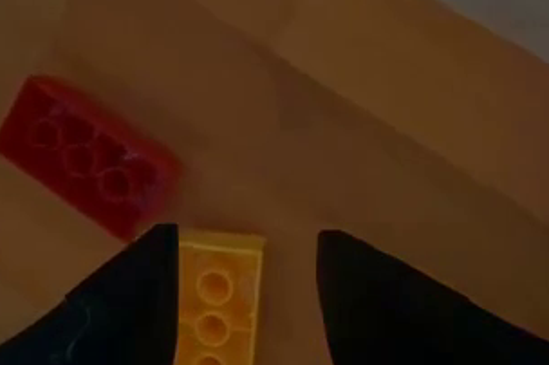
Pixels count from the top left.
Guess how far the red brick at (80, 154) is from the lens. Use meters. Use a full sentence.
The red brick at (80, 154) sits 0.218 meters from the camera.
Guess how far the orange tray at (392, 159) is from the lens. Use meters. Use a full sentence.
The orange tray at (392, 159) sits 0.216 meters from the camera.
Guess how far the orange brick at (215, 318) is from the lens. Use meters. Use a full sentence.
The orange brick at (215, 318) sits 0.213 meters from the camera.
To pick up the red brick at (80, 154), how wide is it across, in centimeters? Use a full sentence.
The breadth of the red brick at (80, 154) is about 3.6 centimeters.
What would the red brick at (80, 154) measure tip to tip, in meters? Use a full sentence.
Judging from the image, the red brick at (80, 154) is about 0.068 meters long.
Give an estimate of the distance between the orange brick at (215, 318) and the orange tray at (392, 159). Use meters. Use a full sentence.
The direct distance between the orange brick at (215, 318) and the orange tray at (392, 159) works out to 0.087 meters.
